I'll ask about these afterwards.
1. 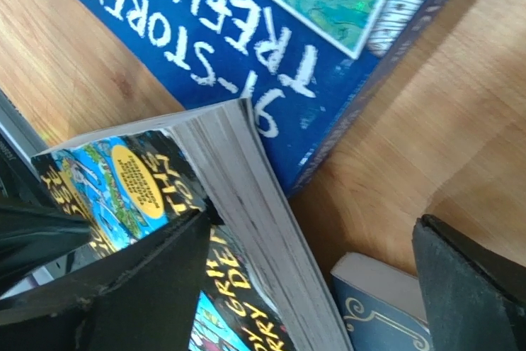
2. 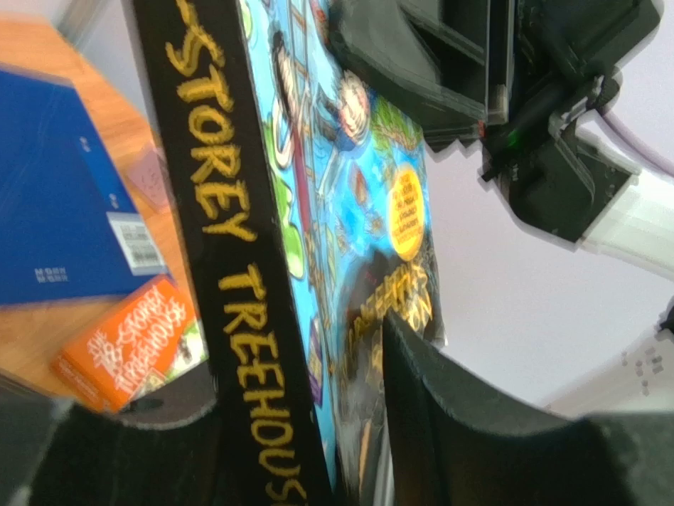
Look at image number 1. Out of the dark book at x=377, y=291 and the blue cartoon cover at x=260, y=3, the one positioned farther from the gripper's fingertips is the blue cartoon cover.
